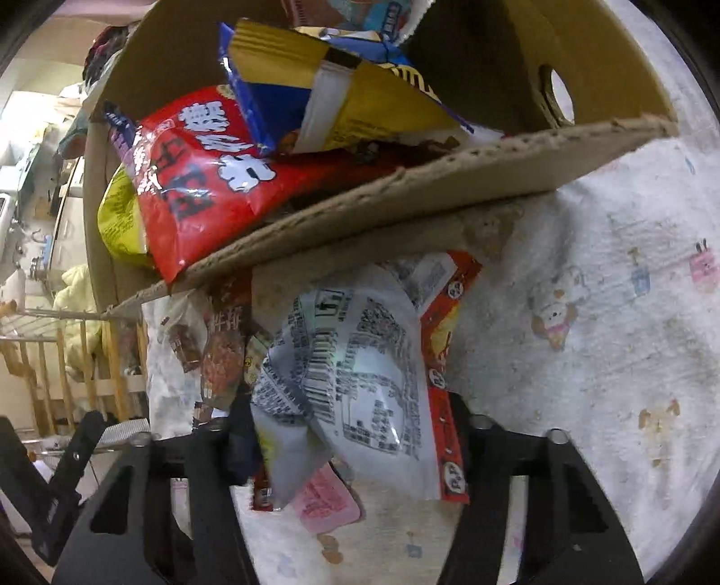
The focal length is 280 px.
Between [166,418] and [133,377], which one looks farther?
[133,377]

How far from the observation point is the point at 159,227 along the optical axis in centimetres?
7.0

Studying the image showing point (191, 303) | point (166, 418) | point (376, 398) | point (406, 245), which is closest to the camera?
point (376, 398)

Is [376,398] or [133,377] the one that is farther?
[133,377]

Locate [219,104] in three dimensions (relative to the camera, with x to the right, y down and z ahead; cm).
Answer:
(-5.7, -8.6, 9.0)

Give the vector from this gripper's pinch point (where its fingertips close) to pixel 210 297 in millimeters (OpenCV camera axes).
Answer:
(-108, -38, 66)

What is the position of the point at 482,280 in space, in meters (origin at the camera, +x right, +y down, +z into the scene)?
(0.053, -0.008, 0.102)

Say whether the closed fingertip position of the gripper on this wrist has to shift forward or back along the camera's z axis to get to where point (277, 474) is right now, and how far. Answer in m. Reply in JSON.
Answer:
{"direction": "back", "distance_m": 0.060}

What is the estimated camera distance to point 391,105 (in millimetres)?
64

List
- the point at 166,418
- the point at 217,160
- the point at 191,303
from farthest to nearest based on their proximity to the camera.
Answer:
the point at 166,418 > the point at 191,303 > the point at 217,160

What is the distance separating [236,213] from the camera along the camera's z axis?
73 mm

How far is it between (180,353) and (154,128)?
0.584ft

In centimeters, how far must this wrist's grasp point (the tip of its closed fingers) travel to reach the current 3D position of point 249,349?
7.3

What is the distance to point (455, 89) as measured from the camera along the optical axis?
0.322 ft

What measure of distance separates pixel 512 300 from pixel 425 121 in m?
0.072

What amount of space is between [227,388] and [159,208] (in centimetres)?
13.3

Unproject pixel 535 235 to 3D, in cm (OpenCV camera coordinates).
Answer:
(7.3, -2.5, 8.9)

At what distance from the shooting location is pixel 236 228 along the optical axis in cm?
7.3

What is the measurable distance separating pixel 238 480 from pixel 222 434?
1.5 centimetres

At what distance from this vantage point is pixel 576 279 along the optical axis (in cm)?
7.8

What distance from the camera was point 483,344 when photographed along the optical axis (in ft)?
0.330

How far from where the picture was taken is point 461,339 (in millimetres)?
106

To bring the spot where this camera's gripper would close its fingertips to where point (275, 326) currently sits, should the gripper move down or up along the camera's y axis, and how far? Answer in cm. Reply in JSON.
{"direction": "up", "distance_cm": 2.0}

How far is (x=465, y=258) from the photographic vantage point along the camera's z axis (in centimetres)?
10.2

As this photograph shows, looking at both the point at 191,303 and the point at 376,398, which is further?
the point at 191,303

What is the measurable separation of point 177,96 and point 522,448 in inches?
7.88

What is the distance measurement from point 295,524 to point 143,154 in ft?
0.757
